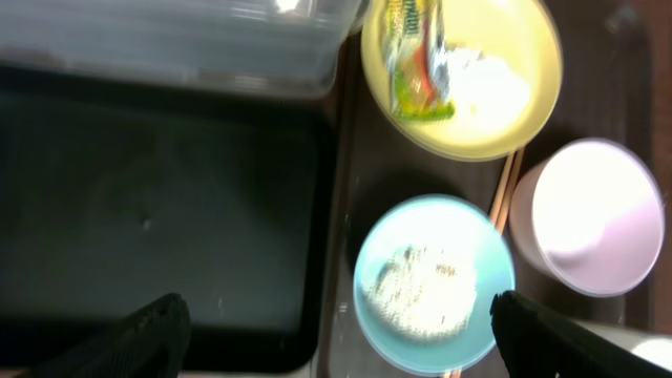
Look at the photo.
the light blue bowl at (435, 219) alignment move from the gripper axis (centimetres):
right: 8, down: 7
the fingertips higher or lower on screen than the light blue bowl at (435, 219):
lower
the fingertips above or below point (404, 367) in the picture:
above
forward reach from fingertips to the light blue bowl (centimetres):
17
